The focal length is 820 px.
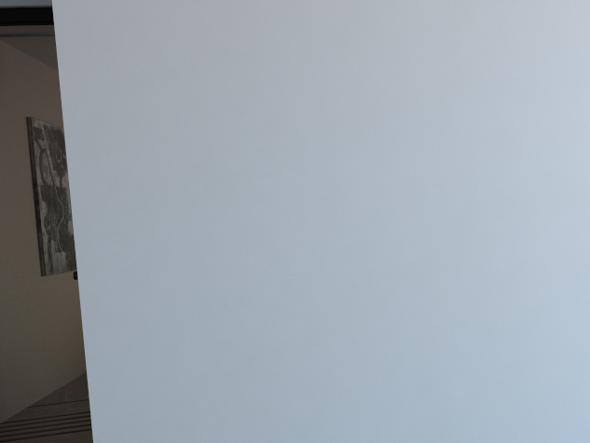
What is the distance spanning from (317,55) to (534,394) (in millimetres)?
1082

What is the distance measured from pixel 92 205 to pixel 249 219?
1.32 ft

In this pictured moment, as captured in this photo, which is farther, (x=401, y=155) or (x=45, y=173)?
(x=45, y=173)

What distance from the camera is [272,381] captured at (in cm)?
219

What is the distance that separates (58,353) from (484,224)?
497 centimetres

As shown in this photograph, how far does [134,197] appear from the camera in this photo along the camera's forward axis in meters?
2.21

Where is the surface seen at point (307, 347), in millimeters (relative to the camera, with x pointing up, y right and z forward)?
(-335, 33, 2191)

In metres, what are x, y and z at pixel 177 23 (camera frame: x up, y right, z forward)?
(0.51, -0.30, 2.21)

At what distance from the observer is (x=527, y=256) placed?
7.10ft

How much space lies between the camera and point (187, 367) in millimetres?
2207

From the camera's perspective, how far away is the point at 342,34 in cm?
219

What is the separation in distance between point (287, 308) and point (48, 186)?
4.73m

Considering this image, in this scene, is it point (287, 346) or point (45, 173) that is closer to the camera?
point (287, 346)

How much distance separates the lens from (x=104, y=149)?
2.22 m

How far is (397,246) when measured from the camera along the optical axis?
2181mm

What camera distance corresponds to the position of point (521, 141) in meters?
2.16

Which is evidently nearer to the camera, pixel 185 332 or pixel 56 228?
pixel 185 332

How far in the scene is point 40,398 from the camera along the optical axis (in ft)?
19.8

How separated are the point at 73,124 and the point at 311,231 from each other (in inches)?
26.5

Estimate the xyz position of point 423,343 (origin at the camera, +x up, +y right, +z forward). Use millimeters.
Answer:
(-329, 345, 2177)

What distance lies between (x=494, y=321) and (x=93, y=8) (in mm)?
1333
